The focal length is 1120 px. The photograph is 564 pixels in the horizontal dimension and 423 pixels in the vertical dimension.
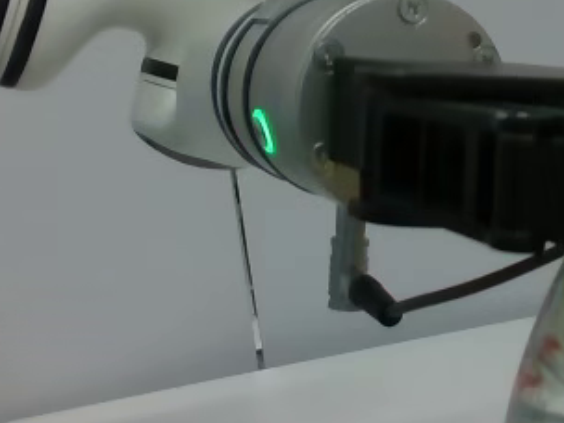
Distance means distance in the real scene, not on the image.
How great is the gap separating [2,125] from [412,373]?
325 millimetres

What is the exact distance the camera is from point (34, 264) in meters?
0.802

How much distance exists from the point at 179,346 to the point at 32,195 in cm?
14.9

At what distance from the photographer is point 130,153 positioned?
2.620ft

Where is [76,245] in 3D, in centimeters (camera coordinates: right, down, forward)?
(-14.2, 2.3, 80.4)

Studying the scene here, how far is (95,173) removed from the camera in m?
0.798

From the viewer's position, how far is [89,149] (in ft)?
2.608

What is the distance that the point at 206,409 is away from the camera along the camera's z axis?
0.749 metres

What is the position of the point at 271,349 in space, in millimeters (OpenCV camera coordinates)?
(-7, 101, 839)

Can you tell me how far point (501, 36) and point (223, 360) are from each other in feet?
1.023

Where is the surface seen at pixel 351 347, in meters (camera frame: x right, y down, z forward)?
(0.052, 0.101, 0.844)

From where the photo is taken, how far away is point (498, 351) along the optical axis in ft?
2.531

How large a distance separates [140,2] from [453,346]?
18.57 inches

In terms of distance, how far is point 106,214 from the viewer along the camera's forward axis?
2.636 feet

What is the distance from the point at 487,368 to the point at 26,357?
1.044 ft

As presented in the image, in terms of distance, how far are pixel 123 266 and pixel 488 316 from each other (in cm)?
27.3

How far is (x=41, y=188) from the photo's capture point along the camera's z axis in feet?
2.607

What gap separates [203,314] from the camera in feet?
2.704
